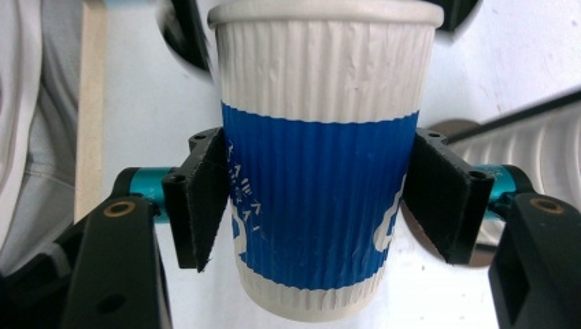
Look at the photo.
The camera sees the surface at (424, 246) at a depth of 20.2 cm.
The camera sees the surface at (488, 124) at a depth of 16.0 cm.
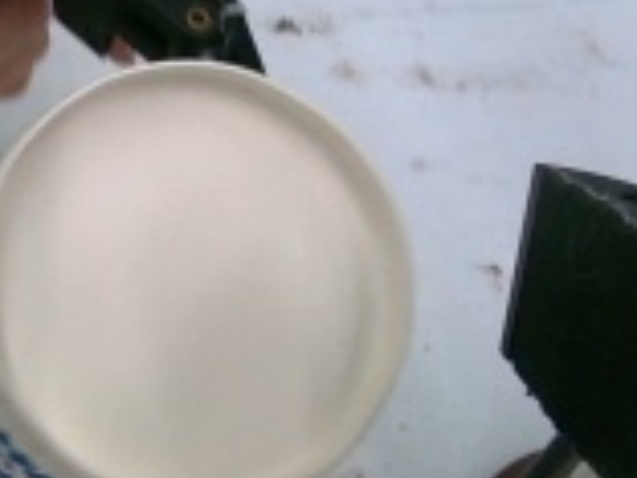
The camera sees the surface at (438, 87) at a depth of 43.9 cm.
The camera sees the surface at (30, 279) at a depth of 14.2 cm.
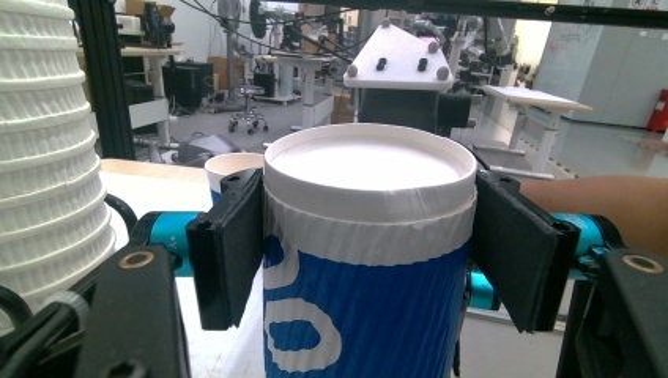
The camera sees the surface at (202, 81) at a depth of 399.1 cm.
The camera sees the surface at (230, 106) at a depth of 411.5 cm.
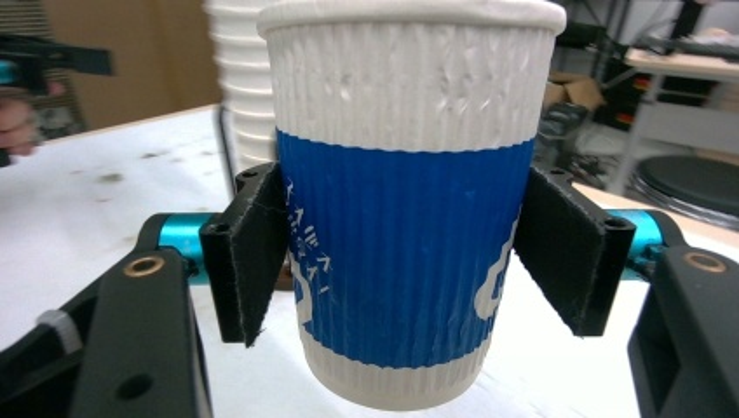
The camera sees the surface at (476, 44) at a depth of 6.2 cm.
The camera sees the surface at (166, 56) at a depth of 174.3 cm.
